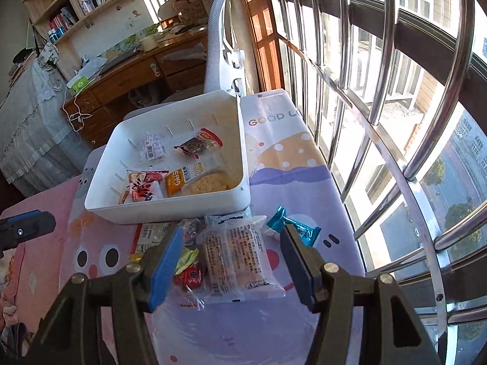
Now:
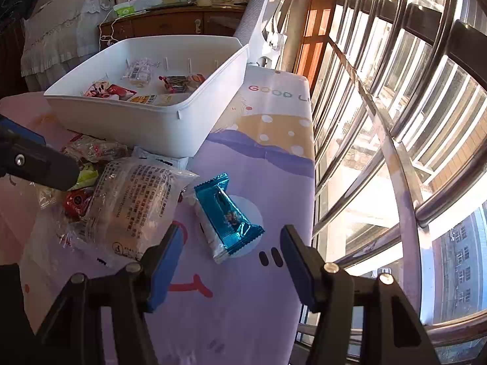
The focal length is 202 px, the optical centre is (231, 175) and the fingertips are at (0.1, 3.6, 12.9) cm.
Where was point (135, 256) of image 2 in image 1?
[263, 283]
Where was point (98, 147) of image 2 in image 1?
[183, 232]
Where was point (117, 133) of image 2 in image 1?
[185, 214]
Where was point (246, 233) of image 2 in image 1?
[312, 235]
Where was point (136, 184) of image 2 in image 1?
[238, 243]
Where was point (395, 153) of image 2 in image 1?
[376, 134]
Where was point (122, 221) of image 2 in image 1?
[244, 268]
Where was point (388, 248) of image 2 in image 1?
[397, 198]
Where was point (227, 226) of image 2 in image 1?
[300, 236]
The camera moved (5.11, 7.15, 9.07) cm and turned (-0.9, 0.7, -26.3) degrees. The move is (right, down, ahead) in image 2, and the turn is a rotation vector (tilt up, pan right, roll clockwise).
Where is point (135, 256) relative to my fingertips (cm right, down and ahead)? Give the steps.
In image 1: (263, 283)
Lens distortion: too large to triangulate
Depth ≈ 13.9 cm
Right of the camera ≈ -7.7 cm
Down from the camera ≈ 6.5 cm
Offset = (right, down, depth) − fingertips = (-7.7, 6.5, 13.9) − (0.1, 3.6, 12.9) = (-7.8, 2.9, 1.0) cm
Between the fingers? no
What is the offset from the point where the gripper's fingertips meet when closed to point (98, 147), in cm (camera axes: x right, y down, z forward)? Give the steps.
In image 1: (183, 232)
Lens distortion: too large to triangulate
Depth ≈ 20.2 cm
Right of the camera ≈ -15.9 cm
Down from the camera ≈ -3.4 cm
Offset = (right, down, depth) − fingertips = (-15.9, -3.4, 20.2) − (0.1, 3.6, 12.9) = (-16.0, -7.0, 7.3) cm
Between the fingers? no
